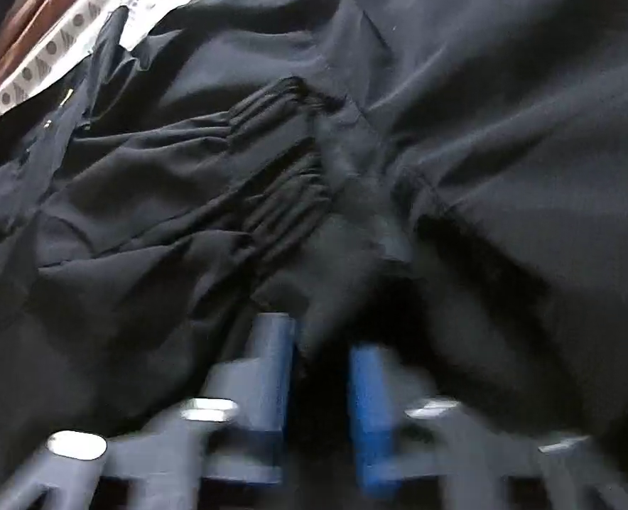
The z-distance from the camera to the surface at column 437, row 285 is 0.113 m.
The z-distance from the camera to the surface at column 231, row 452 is 0.073 m.
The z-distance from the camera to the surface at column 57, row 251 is 0.200 m.
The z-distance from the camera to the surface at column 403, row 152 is 0.125 m.
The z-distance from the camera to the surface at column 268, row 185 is 0.152 m.
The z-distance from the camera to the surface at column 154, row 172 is 0.177 m.
